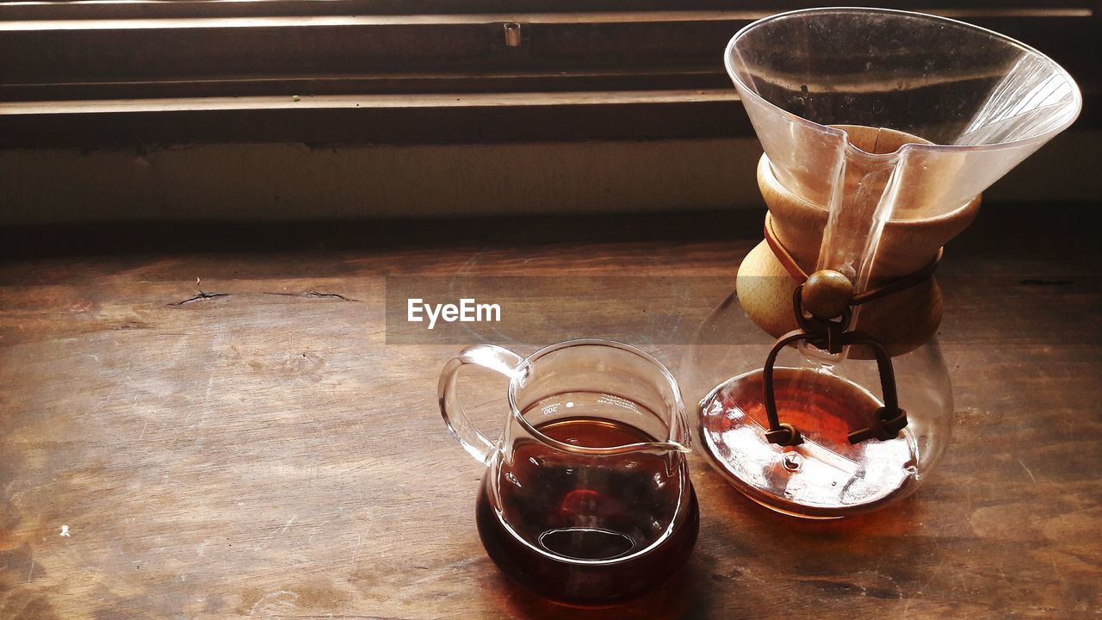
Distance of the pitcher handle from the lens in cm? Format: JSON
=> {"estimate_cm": 61}
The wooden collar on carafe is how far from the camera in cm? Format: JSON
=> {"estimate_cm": 59}
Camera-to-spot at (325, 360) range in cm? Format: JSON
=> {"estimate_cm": 73}
